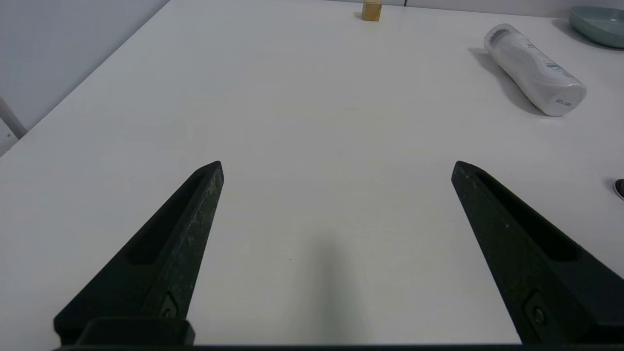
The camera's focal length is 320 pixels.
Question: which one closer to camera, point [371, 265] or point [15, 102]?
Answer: point [371, 265]

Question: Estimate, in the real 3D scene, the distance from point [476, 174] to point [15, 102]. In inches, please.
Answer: 13.3

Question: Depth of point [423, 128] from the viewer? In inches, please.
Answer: 11.8

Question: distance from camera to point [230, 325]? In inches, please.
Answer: 6.6

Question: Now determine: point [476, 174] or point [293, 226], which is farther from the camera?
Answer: point [293, 226]

